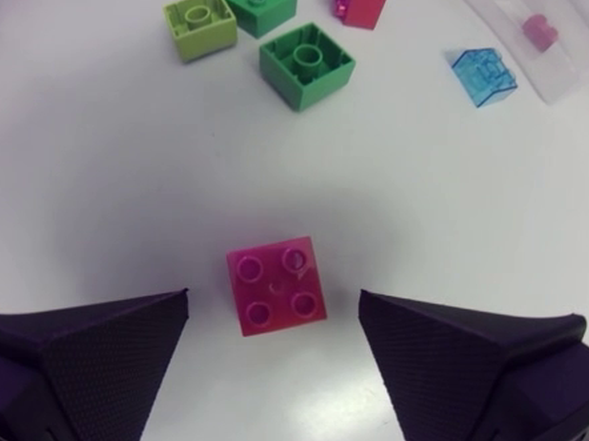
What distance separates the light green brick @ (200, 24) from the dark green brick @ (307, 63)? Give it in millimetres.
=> Best guess: 59 millimetres.
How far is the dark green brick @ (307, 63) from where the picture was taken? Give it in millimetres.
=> Roughly 130 millimetres from the viewpoint.
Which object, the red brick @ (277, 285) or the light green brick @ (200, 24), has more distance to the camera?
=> My answer is the light green brick.
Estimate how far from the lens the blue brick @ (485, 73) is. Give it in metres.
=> Approximately 0.130 metres.
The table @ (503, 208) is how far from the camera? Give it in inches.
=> 5.4 inches.
